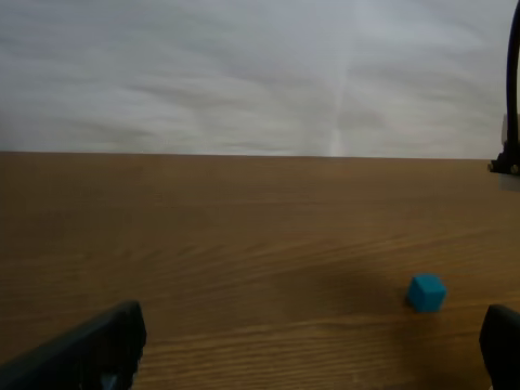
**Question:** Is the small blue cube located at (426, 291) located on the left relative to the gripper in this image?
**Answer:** no

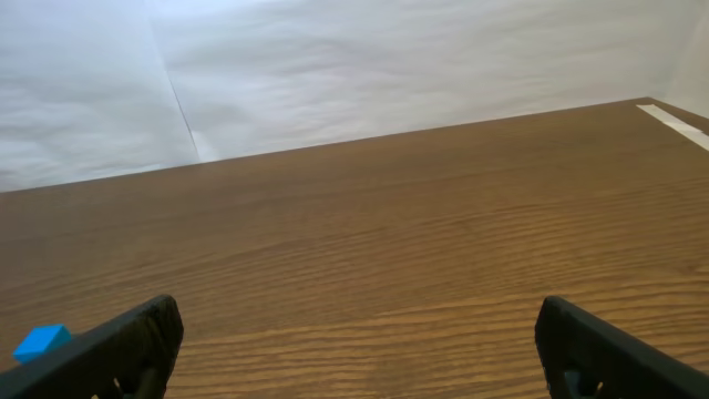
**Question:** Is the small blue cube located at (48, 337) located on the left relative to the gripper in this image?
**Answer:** yes

